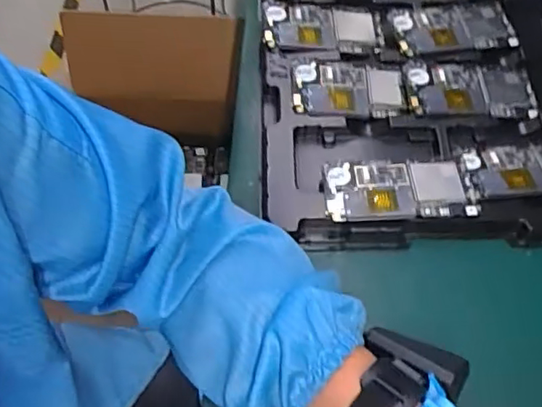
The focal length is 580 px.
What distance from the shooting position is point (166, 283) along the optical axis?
1.294 feet

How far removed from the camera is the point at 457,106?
0.543 meters

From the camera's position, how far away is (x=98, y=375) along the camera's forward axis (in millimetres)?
558

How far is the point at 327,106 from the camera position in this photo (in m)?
0.544

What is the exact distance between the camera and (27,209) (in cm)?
31.9

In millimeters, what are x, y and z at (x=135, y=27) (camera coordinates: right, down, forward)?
(-273, -356, 1172)

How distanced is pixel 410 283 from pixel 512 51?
27.8cm

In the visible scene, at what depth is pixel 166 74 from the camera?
4.035ft

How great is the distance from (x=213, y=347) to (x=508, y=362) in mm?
225

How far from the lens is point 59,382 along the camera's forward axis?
41.9 cm

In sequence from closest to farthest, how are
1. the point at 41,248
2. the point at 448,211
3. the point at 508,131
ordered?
1. the point at 41,248
2. the point at 448,211
3. the point at 508,131

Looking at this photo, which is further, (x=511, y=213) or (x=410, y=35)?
(x=410, y=35)

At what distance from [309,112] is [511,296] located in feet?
0.771

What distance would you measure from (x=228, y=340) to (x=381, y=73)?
31.1 centimetres

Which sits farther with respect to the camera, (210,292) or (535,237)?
(535,237)

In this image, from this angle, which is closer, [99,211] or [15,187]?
[15,187]

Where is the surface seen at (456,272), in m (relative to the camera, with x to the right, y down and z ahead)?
(0.153, 0.057, 0.478)

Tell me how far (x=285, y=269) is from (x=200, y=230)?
0.217 feet

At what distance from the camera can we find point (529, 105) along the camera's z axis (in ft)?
1.814

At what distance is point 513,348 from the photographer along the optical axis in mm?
448

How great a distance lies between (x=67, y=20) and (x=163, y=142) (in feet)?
2.987

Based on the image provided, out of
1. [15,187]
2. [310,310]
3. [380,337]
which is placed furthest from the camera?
[380,337]

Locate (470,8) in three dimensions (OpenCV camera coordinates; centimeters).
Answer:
(21.1, -20.6, 61.3)
